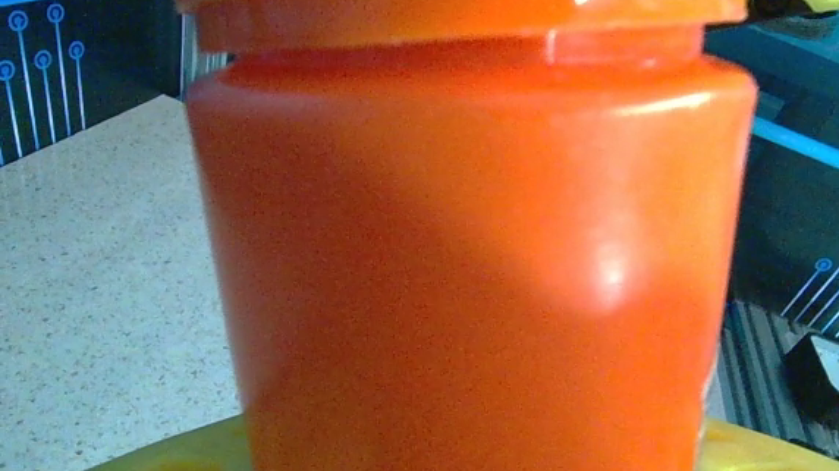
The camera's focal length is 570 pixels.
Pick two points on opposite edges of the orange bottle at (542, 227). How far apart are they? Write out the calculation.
Real span ≈ 4.7 cm
Edge pixels: (210, 227), (732, 227)
Span in the image = 732 − 210 = 522 px
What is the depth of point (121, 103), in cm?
62.2
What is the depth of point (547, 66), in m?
0.044
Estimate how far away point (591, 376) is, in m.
0.048
